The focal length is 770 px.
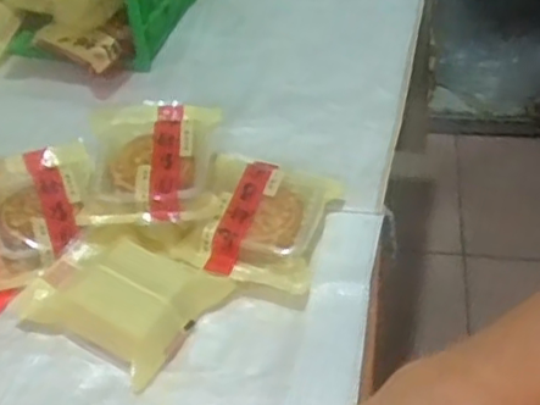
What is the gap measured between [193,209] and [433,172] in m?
1.164

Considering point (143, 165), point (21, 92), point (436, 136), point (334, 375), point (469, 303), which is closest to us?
point (334, 375)

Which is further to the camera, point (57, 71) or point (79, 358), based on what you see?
point (57, 71)

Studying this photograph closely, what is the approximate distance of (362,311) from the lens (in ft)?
1.906

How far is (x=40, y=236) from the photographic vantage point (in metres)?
0.611

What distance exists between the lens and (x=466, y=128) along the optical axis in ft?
5.392

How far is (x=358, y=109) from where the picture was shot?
75.7cm

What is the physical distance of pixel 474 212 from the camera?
1506 mm

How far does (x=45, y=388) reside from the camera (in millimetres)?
545

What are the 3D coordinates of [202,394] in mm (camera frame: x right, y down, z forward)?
(-46, 132, 527)

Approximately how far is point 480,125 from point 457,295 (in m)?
0.422

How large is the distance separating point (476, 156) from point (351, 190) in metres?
1.083

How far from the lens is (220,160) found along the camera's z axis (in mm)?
672

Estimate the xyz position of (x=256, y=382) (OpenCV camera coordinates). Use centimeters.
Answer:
(-0.9, 12.5, 53.4)

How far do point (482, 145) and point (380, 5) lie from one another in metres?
0.870

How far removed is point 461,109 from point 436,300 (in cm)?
46.3

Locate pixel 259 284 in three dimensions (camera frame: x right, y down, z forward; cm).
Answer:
(-0.8, 6.3, 58.8)

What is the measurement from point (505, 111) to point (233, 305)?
3.912 ft

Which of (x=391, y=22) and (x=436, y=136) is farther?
(x=436, y=136)

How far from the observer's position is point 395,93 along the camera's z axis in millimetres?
769

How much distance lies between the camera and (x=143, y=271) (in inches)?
22.46

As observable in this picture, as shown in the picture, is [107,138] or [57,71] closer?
[107,138]

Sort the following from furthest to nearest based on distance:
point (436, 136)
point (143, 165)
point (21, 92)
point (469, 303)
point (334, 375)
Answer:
point (436, 136)
point (469, 303)
point (21, 92)
point (143, 165)
point (334, 375)
